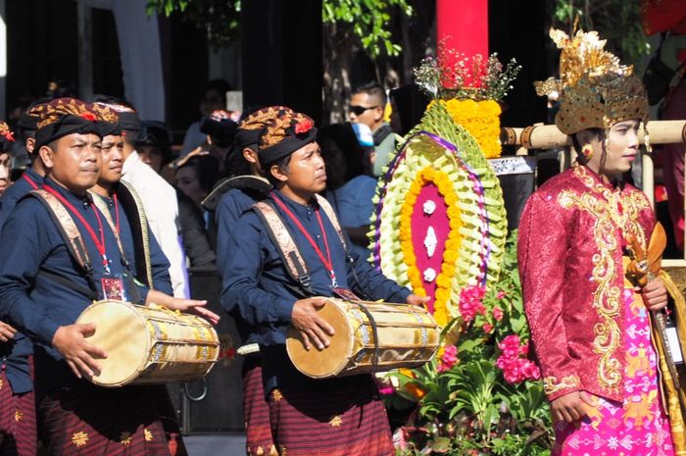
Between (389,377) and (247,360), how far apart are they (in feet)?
7.08

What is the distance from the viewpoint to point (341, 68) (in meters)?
31.8

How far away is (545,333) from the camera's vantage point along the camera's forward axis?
10.2 m

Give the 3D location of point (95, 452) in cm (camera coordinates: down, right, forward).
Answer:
(86, -95, 1089)

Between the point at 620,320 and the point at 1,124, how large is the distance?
3.48 meters

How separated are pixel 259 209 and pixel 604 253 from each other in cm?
177

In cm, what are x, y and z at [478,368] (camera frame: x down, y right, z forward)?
(72, 69, 1448)

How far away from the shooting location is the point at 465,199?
49.9 ft

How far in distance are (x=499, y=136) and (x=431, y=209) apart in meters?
0.80

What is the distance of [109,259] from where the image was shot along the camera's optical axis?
1104 centimetres

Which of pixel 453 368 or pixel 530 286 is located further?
pixel 453 368

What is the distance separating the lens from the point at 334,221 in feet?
39.0

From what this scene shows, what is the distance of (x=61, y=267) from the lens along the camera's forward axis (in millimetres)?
10796

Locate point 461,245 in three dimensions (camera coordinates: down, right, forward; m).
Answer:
(0.09, 0.64, 15.23)

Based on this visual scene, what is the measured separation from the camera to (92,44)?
1460 inches

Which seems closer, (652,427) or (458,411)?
(652,427)

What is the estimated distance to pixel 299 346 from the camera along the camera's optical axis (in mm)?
10990

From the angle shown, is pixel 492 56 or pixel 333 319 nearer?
pixel 333 319

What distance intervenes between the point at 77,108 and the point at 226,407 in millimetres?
6997

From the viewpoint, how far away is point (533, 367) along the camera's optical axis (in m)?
14.1

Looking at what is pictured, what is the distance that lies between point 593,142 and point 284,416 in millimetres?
1810
